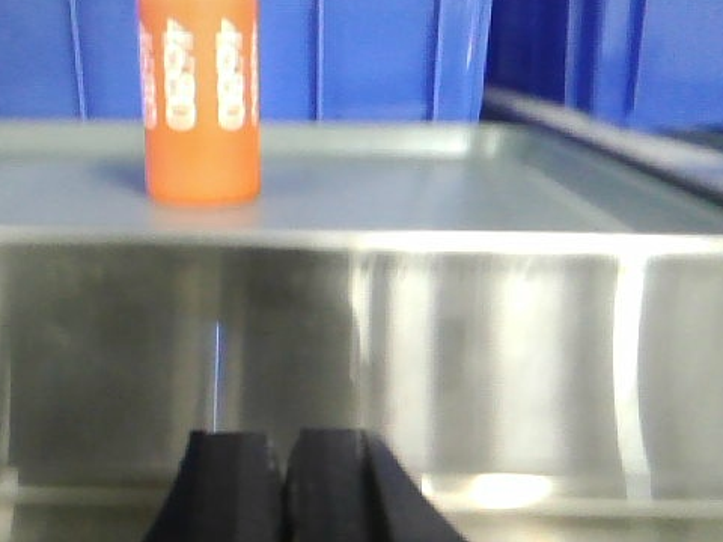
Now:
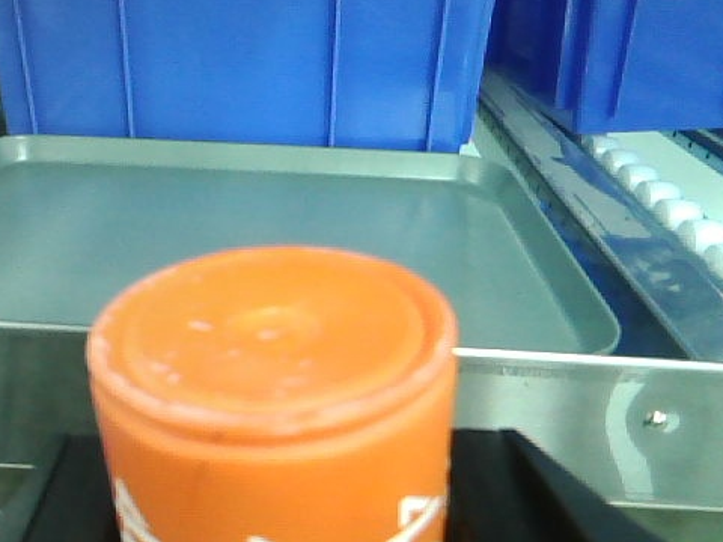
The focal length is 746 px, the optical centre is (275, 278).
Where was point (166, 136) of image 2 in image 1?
[124, 119]
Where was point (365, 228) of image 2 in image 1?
[366, 188]
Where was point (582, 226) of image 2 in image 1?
[640, 166]
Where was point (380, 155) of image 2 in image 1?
[377, 131]
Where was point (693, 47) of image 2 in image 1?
[711, 36]
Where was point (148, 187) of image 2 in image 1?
[99, 164]
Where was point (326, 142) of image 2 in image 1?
[312, 122]
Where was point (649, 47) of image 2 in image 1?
[664, 37]
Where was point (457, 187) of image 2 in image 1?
[470, 161]
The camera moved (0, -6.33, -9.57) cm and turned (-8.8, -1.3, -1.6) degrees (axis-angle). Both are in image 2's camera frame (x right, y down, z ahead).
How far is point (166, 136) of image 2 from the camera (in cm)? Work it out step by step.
In image 1: (124, 119)
Lens distortion: small
Corrected for the turn = (124, 119) rotated by (8.8, 1.3, 1.6) degrees = (141, -9)
Disparity in y = -9 - 136 = -145 px
Pixels from centre = -9 - 278 = -287 px
Depth = (focal length × move down - pixels from centre × move ahead) / disparity = (746 × (-6.33) - (-287) × (-9.57)) / (-145) = (-4722.18 - 2746.59) / (-145) = -7468.77 / (-145) = 51.5 cm
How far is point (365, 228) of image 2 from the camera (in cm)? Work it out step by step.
In image 1: (366, 188)
Lens distortion: small
Corrected for the turn = (366, 188) rotated by (8.8, 1.3, 1.6) degrees = (391, 71)
Disparity in y = 71 - 228 = -157 px
Pixels from centre = 71 - 278 = -207 px
Depth = (focal length × move down - pixels from centre × move ahead) / disparity = (746 × (-6.33) - (-207) × (-9.57)) / (-157) = (-4722.18 - 1980.99) / (-157) = -6703.17 / (-157) = 42.7 cm
